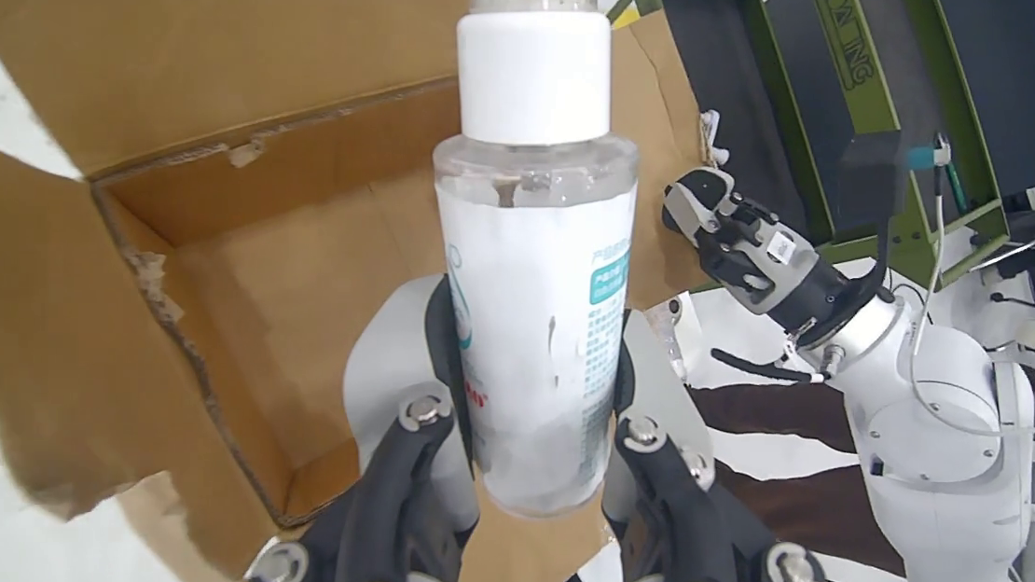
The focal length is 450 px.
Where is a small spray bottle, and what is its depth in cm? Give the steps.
Position in the image: (537, 183)
Endpoints: (435, 170), (637, 170)
Apparent size = 637 − 435 = 202 px
Real size ≈ 3.8 cm
Distance from the camera = focal length × real size ÷ apparent size = 450 × 3.8 ÷ 202 = 8.5 cm
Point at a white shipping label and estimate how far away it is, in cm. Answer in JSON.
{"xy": [537, 282], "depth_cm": 8.7}
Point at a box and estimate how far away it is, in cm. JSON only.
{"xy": [242, 62], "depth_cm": 24.2}
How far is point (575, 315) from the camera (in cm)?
9.2
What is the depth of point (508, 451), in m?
0.112
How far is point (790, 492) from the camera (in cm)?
88.9
